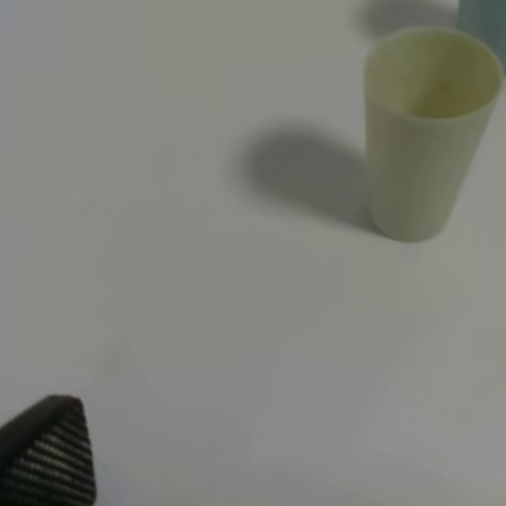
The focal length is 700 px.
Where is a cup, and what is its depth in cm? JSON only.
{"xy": [432, 80], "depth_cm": 32.9}
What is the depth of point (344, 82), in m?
0.45
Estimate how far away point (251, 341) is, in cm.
33.1
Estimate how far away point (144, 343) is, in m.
0.33
